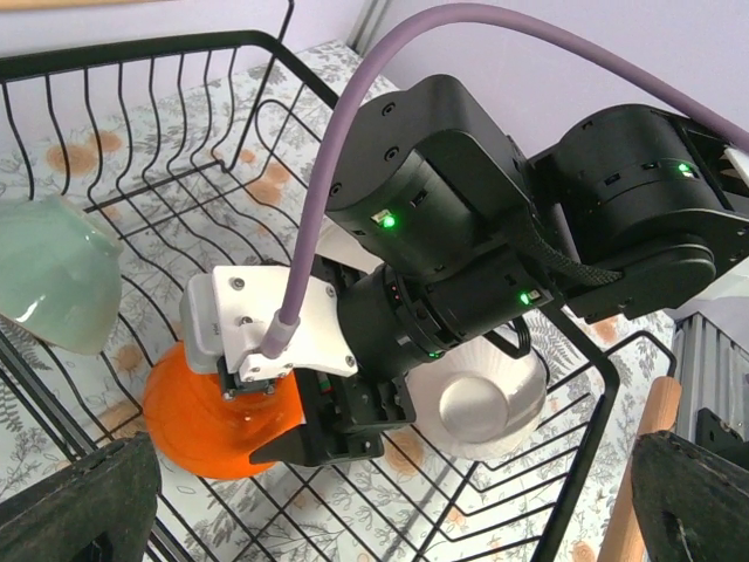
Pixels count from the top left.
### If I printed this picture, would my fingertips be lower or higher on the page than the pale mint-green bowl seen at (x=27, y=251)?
Lower

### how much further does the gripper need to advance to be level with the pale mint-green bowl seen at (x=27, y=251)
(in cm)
19.1

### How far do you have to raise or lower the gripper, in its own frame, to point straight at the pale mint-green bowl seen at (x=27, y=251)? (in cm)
down: 3.4

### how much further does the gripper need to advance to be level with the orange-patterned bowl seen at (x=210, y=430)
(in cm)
17.8

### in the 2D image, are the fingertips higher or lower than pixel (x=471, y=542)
Higher

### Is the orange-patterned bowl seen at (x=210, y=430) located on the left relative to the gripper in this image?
Yes

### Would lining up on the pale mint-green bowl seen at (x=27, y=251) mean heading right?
No

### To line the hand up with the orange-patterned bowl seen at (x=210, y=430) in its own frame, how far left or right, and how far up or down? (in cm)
left: 11.4 / down: 15.1

